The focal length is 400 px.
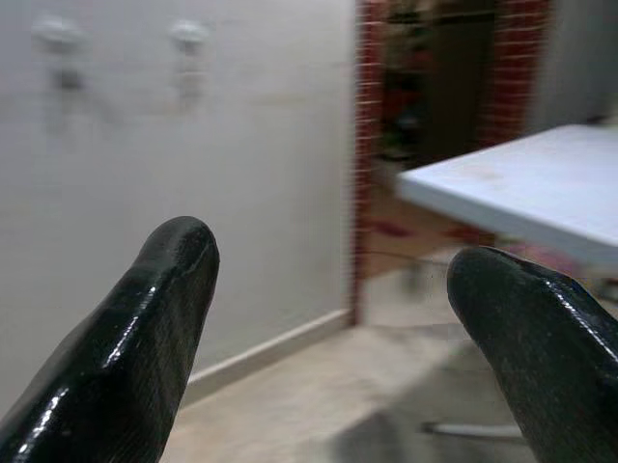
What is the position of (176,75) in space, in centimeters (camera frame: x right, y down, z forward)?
(-28.5, -32.5, 84.3)

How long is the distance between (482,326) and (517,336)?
0.043ft

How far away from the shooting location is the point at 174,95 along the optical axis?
0.852 meters

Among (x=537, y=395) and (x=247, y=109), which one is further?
(x=247, y=109)

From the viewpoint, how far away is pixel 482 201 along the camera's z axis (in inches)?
25.79

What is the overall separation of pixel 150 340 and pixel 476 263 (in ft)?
0.250

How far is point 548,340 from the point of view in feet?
0.224

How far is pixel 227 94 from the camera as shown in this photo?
35.66 inches

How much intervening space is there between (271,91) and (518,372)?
966 mm

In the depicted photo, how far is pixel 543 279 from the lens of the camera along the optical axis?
2.95 inches

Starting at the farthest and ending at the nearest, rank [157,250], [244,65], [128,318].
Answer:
[244,65] → [157,250] → [128,318]

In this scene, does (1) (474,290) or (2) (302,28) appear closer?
(1) (474,290)

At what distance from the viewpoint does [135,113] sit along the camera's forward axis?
32.50 inches

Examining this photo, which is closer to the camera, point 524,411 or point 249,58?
point 524,411

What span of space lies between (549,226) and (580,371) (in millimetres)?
604

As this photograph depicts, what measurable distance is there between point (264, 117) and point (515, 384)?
0.957m

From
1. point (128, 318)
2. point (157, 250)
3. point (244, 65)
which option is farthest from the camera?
point (244, 65)

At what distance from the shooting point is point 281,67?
95.7 centimetres

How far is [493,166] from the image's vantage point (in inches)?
33.53

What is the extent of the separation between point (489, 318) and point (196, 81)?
89.8 cm

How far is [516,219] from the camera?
0.610 meters

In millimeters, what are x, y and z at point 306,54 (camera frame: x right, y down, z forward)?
(-7, -433, 984)

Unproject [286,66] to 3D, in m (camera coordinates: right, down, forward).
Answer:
(-0.057, -0.395, 0.962)
